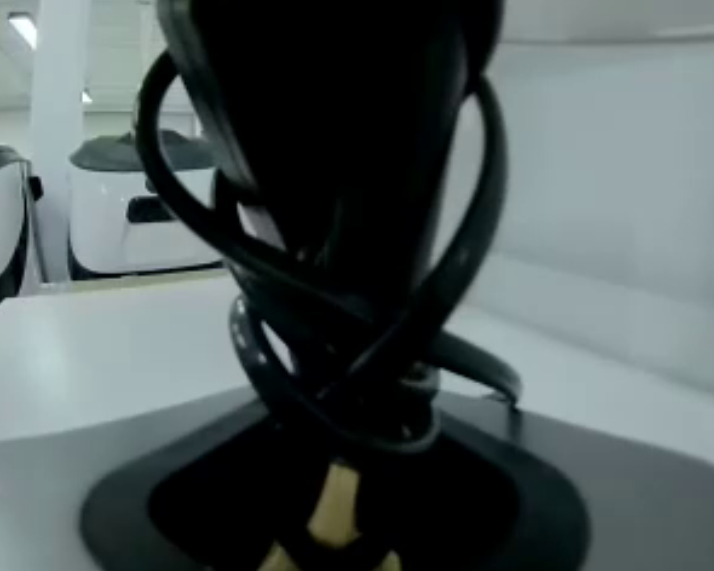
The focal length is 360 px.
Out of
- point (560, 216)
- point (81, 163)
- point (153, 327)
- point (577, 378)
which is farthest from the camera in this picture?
point (81, 163)

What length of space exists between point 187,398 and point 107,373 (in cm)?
9.1

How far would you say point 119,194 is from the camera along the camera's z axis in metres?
0.86

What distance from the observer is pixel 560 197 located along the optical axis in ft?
1.11

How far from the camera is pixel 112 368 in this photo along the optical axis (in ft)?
0.99

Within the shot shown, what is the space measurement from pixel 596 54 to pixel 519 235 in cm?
20.4

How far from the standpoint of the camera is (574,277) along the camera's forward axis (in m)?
0.33

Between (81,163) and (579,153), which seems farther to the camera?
(81,163)

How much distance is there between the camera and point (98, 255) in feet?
2.85

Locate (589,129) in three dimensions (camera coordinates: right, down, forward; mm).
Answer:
(225, -138, 295)

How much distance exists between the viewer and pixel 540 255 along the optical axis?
1.215ft

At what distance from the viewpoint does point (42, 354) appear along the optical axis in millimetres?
306

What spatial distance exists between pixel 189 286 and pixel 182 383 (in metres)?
0.26

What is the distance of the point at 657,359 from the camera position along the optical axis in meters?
0.27

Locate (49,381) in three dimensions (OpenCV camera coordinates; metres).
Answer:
(-0.269, 0.099, 0.270)

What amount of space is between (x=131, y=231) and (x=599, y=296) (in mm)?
1047

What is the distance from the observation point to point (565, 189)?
1.093 feet

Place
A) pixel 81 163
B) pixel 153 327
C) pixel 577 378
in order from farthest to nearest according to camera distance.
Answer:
pixel 81 163, pixel 153 327, pixel 577 378

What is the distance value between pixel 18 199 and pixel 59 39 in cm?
99.5

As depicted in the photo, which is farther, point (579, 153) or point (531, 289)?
point (531, 289)

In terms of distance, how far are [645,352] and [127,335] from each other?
0.51 m

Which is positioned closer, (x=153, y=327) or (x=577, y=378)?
(x=577, y=378)

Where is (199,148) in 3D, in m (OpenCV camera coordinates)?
(-0.478, -0.400, 0.985)
